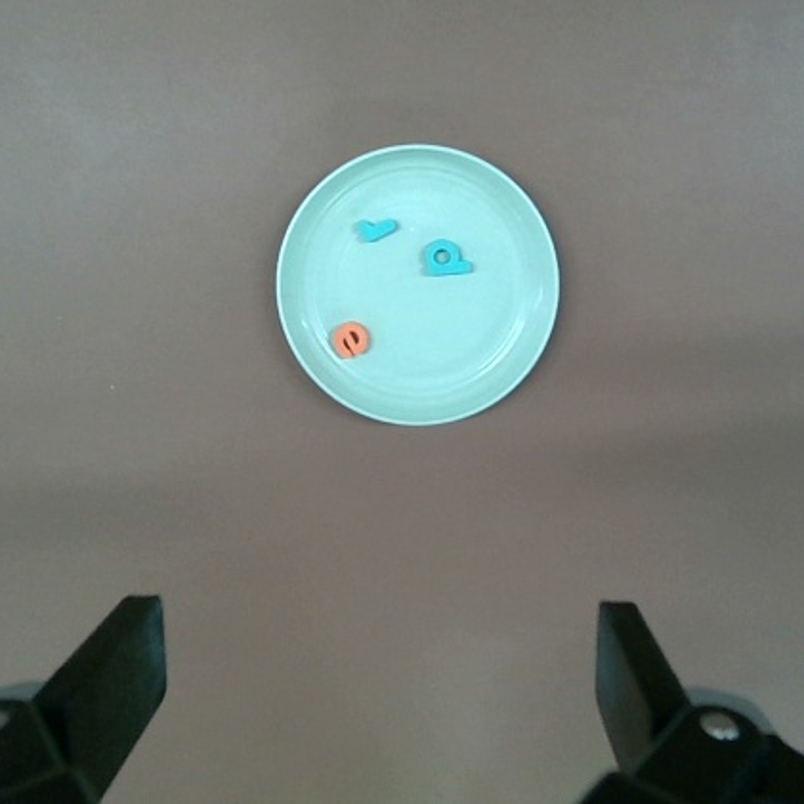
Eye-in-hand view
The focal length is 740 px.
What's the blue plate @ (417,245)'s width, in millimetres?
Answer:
Looks like 197mm.
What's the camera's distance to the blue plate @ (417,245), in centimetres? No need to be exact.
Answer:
53cm.
